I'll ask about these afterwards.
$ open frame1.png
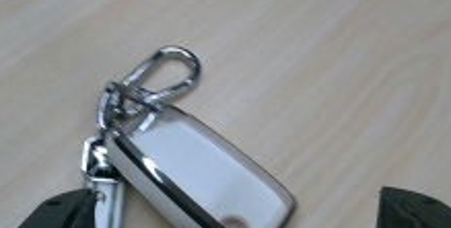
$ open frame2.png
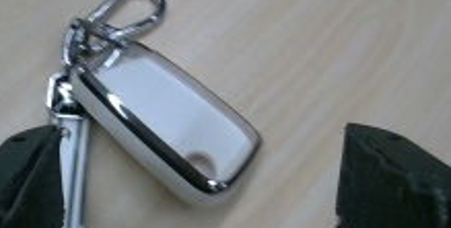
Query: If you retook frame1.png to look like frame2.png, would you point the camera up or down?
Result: Down.
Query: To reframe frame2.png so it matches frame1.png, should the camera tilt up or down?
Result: Up.
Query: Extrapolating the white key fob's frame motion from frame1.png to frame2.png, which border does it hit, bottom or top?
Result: Top.
